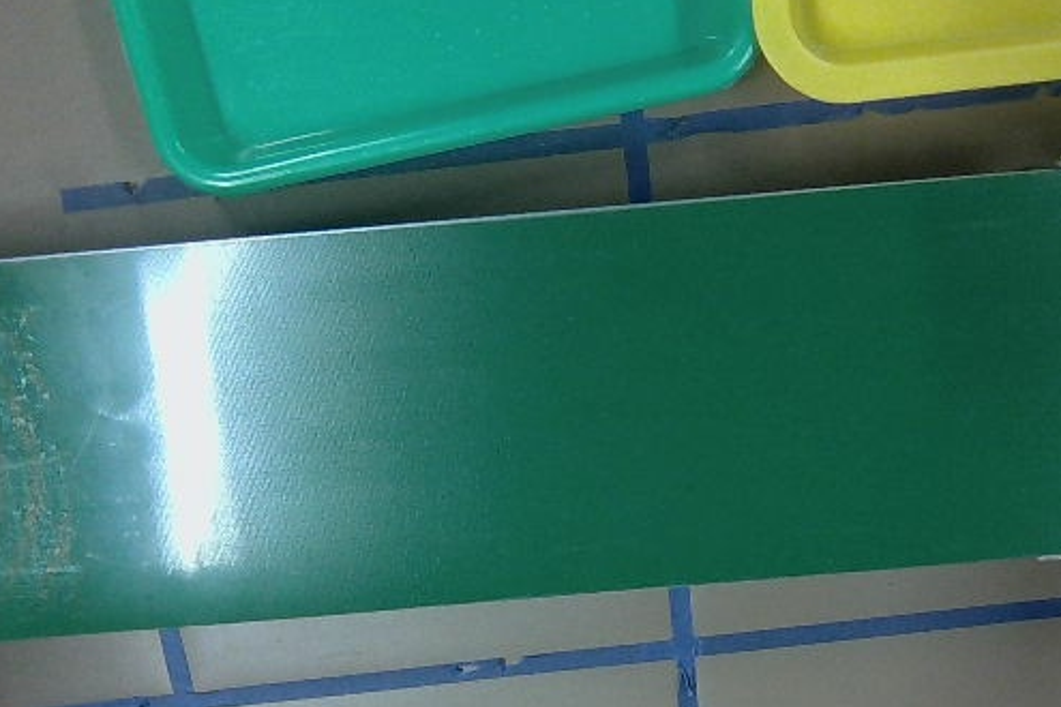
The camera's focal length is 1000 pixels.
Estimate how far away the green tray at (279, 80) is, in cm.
39.9
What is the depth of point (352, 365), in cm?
37.9
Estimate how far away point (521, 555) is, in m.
0.396
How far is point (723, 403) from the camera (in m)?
0.384
